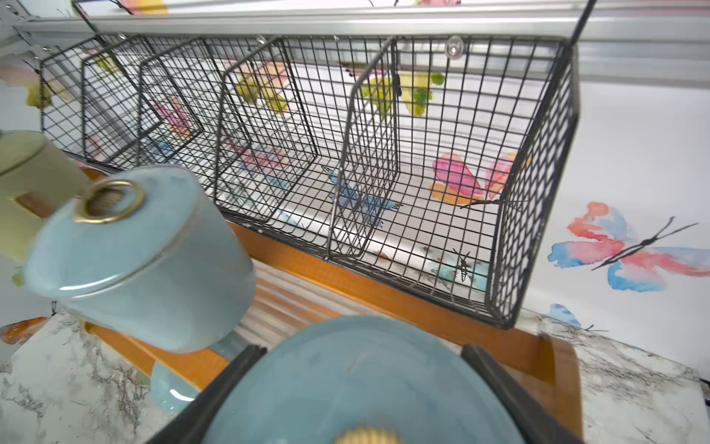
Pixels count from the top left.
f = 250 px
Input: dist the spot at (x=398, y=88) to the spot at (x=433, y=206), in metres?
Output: I'd say 0.161 m.
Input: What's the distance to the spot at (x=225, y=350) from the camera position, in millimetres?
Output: It's roughly 168 mm from the lens.
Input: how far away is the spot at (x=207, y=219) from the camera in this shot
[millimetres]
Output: Close to 135 mm.
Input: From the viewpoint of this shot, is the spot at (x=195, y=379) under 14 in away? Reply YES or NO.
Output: YES
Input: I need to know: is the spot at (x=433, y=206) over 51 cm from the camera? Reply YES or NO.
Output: NO
